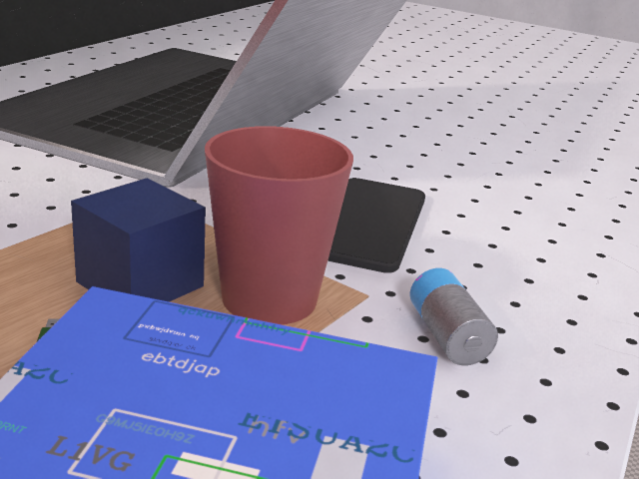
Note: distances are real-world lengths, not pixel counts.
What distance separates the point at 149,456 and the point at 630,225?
0.509 m

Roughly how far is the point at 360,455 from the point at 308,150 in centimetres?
24.1

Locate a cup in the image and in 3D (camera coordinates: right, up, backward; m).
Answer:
[275, 217], at (-0.025, 0.013, -0.436)

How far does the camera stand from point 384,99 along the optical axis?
936mm

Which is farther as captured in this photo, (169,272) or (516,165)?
(516,165)

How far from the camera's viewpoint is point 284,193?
42.7 cm

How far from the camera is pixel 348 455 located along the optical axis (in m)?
0.306

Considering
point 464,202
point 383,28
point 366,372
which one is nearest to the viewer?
point 366,372

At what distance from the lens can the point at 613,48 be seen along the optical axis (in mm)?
1318

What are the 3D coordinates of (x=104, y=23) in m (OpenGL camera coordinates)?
(-0.291, 0.292, -1.049)

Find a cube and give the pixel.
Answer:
(139, 240)

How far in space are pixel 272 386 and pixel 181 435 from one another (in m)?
0.049

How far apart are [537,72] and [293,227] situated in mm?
792

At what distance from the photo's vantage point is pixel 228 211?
0.445 metres

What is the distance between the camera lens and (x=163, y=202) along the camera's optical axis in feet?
1.605

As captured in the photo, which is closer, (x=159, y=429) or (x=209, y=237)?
(x=159, y=429)

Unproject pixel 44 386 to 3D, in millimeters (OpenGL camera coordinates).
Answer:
(-115, -62, -326)

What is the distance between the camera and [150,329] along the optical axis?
1.211 ft

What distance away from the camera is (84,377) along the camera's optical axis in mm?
334
